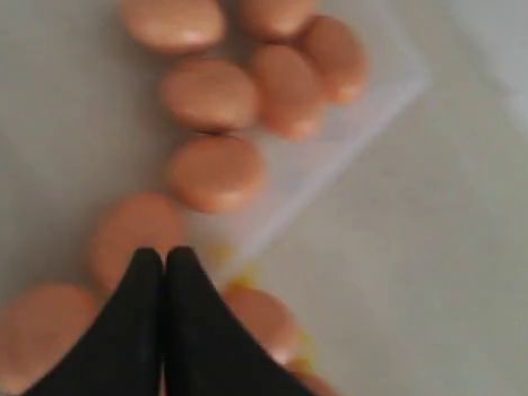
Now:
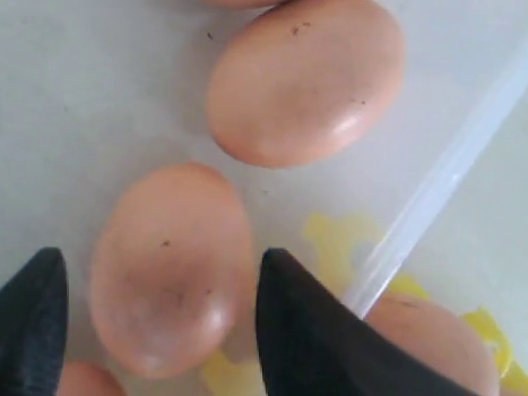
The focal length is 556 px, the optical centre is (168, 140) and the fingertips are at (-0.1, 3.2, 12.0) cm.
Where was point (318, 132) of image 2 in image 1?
[219, 194]
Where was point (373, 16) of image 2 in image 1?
[252, 151]
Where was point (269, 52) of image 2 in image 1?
[204, 151]
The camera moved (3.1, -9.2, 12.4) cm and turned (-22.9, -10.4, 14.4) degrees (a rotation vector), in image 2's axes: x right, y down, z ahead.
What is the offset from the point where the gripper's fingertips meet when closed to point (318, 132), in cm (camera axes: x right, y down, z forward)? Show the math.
In image 1: (219, 194)
Lens distortion: small
Without the rotation = (219, 194) rotated by (22.9, 10.4, -14.4) degrees = (312, -64)
Shift in y = -64 − 132 = -196 px
Pixels from centre = -64 − 140 = -204 px
Depth = (focal length × move down − pixels from centre × move ahead) ÷ shift = (556 × (-9.2) − (-204) × 12.4) ÷ (-196) = (-5115.2 − (-2529.6)) ÷ (-196) = -2585.6 ÷ (-196) = 13.2 cm
Right of the camera = (x − centre x) × depth ÷ focal length = (318 − 168) × 13.2 ÷ 556 = 3.6 cm
Down from the camera = (y − centre y) × depth ÷ focal length = (132 − 140) × 13.2 ÷ 556 = -0.2 cm
From the fingertips = (right, down, depth) − fingertips = (3.6, -0.2, 13.2) − (-0.1, 3.2, 12.0) = (3.7, -3.4, 1.2) cm
Between the fingers? no
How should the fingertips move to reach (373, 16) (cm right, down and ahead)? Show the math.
In image 1: (252, 151)
Lens distortion: small
Without the rotation = (252, 151) rotated by (22.9, 10.4, -14.4) degrees = (341, -125)
Shift in y = -125 − 16 = -141 px
Pixels from centre = -125 − 140 = -265 px
Depth = (focal length × move down − pixels from centre × move ahead) ÷ shift = (556 × (-9.2) − (-265) × 12.4) ÷ (-141) = (-5115.2 − (-3286)) ÷ (-141) = -1829.2 ÷ (-141) = 13.0 cm
Right of the camera = (x − centre x) × depth ÷ focal length = (373 − 168) × 13.0 ÷ 556 = 4.8 cm
Down from the camera = (y − centre y) × depth ÷ focal length = (16 − 140) × 13.0 ÷ 556 = -2.9 cm
From the fingertips = (right, down, depth) − fingertips = (4.8, -2.9, 13.0) − (-0.1, 3.2, 12.0) = (4.9, -6.1, 1.0) cm
Between the fingers? no
